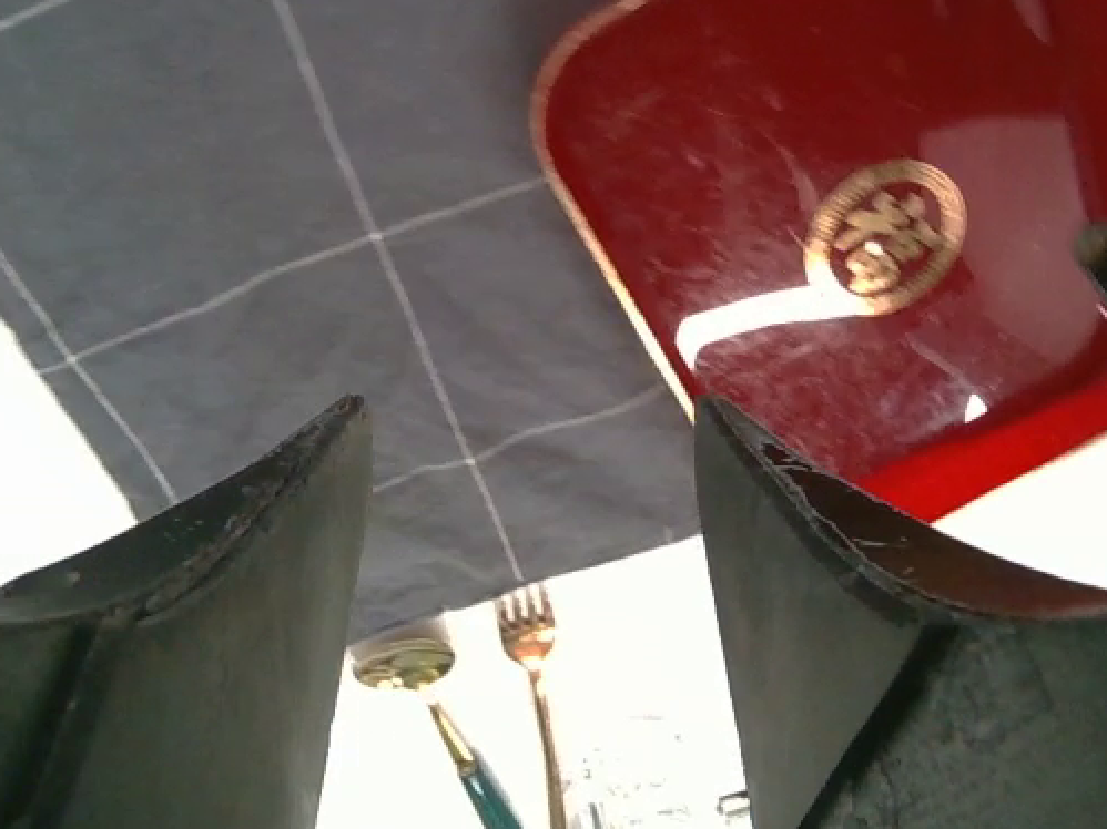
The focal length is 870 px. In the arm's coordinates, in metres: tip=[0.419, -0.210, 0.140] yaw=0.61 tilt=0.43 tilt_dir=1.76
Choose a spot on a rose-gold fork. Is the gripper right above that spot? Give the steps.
Rose-gold fork: at (524, 610)
Where the gripper would land: (459, 186)
Offset right in the picture ≈ 0.017 m
Offset up in the picture ≈ -0.182 m
Picture right, in the arm's axes = (cos(yaw), sin(yaw)) = (cos(0.61), sin(0.61)) = (0.820, 0.573)
Picture up, in the arm's axes = (-sin(yaw), cos(yaw)) = (-0.573, 0.820)
Move = offset right × picture right + offset up × picture up = 0.017 × (0.820, 0.573) + (-0.182) × (-0.573, 0.820) = (0.118, -0.139) m
New position = tip + move = (0.419, -0.210) + (0.118, -0.139) = (0.537, -0.349) m
Distance to move = √(0.118² + (-0.139)²) = 0.182 m
Lined up (within 0.02 m)? 0.182 ≥ 0.02, so no
